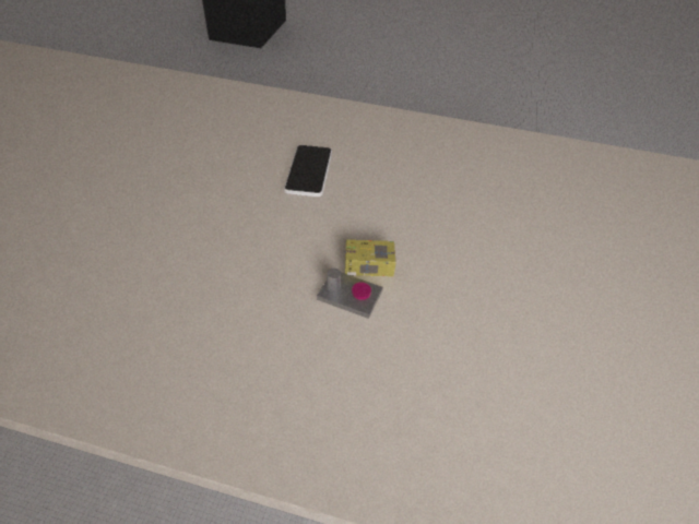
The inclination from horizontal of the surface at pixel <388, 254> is 0 deg.
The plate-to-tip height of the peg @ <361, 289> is 0.6 cm.
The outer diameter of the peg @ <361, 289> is 2.9 cm.
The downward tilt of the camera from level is 47 deg.
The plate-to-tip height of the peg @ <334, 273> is 3.1 cm.
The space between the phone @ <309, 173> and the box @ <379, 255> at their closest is 15.1 cm.
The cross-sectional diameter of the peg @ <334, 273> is 2.0 cm.
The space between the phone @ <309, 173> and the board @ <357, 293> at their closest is 18.8 cm.
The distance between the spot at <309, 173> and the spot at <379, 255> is 26.8 cm.
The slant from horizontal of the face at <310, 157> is 0 deg.
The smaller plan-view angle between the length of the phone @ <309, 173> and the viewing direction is 4 deg.
